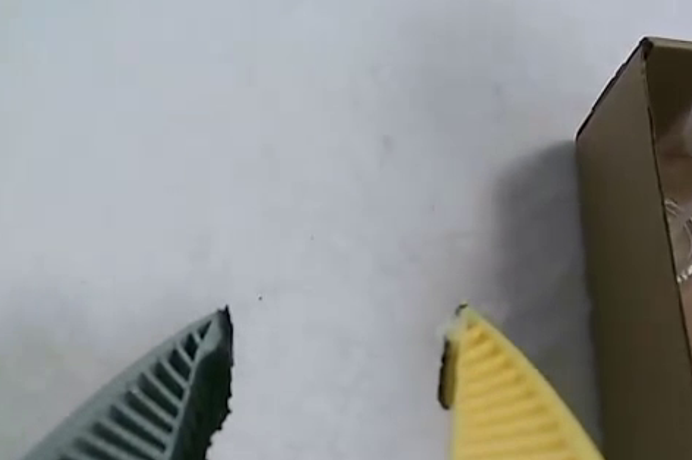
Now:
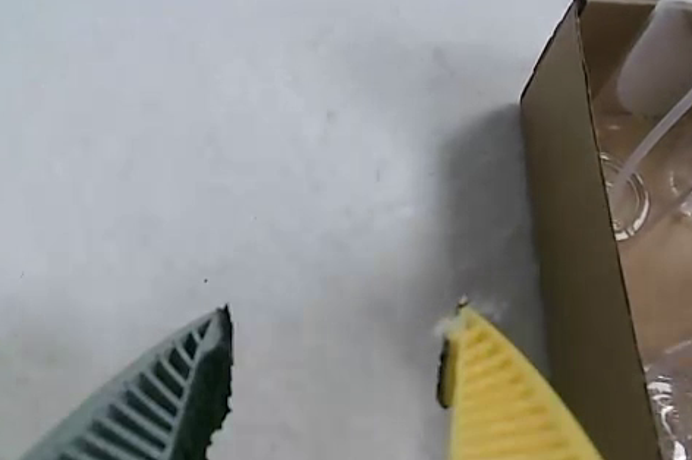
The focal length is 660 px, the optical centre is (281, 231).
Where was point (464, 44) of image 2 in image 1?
[521, 79]
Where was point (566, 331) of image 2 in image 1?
[619, 373]
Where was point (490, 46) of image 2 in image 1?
[547, 82]
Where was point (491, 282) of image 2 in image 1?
[542, 317]
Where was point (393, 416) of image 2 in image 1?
[439, 446]
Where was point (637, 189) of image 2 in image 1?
[691, 234]
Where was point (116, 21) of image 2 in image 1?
[181, 38]
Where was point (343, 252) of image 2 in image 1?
[394, 278]
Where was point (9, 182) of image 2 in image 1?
[73, 188]
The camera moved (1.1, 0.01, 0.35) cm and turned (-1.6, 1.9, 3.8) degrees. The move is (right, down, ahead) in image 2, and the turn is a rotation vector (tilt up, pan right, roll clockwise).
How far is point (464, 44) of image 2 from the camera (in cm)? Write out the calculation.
Same point in image 1: (521, 79)
Lens distortion: small
Corrected for the turn = (521, 79) rotated by (1.6, -1.9, -3.8) degrees = (487, 46)
Shift in x = 487 − 464 = 23 px
Pixels from centre = 487 − 281 = 206 px
Depth = (focal length × move right − pixels from centre × move ahead) / shift = (660 × 1.1 − 206 × 0.35) / 23 = (726 − 72.1) / 23 = 653.9 / 23 = 28.4 cm
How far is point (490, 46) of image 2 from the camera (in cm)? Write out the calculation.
Same point in image 1: (547, 82)
Lens distortion: small
Corrected for the turn = (547, 82) rotated by (1.6, -1.9, -3.8) degrees = (513, 48)
Shift in x = 513 − 490 = 23 px
Pixels from centre = 513 − 281 = 232 px
Depth = (focal length × move right − pixels from centre × move ahead) / shift = (660 × 1.1 − 232 × 0.35) / 23 = (726 − 81.2) / 23 = 644.8 / 23 = 28.0 cm
